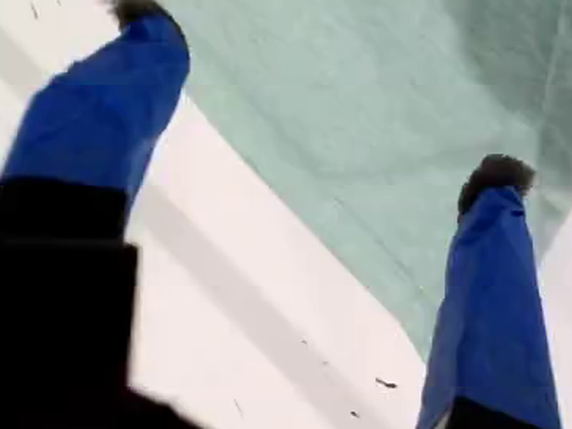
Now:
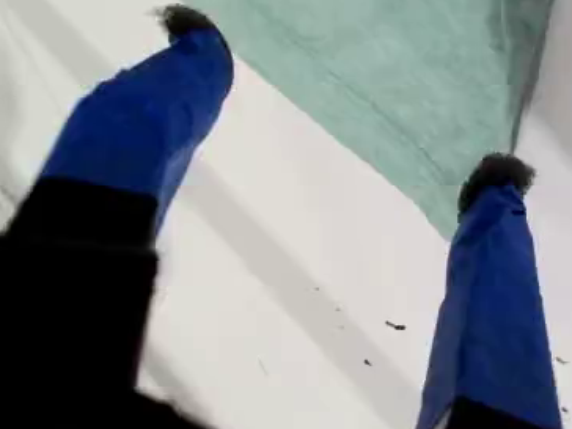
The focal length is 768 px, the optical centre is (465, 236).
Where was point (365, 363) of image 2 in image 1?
[353, 415]
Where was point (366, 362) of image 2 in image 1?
[354, 413]
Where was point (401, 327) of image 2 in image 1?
[392, 385]
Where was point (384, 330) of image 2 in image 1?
[374, 386]
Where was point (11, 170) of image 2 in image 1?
out of view
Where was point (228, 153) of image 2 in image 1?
[213, 206]
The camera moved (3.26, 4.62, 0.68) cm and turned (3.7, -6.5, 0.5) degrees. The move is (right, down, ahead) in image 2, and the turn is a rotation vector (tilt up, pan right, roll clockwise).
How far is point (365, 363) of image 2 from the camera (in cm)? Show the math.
In image 1: (353, 415)
Lens distortion: small
Corrected for the turn = (353, 415) rotated by (-3.7, 6.5, -0.5) degrees = (442, 467)
Shift in y = 467 - 363 = 104 px
Pixels from centre = 467 - 236 = 231 px
Depth = (focal length * move down - pixels from centre * move ahead) / shift = (768 * 4.62 - 231 * 0.68) / 104 = (3548.16 - 157.08) / 104 = 3391.08 / 104 = 32.6 cm
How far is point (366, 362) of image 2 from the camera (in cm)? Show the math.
In image 1: (354, 413)
Lens distortion: small
Corrected for the turn = (354, 413) rotated by (-3.7, 6.5, -0.5) degrees = (443, 465)
Shift in y = 465 - 362 = 103 px
Pixels from centre = 465 - 236 = 229 px
Depth = (focal length * move down - pixels from centre * move ahead) / shift = (768 * 4.62 - 229 * 0.68) / 103 = (3548.16 - 155.72) / 103 = 3392.44 / 103 = 32.9 cm
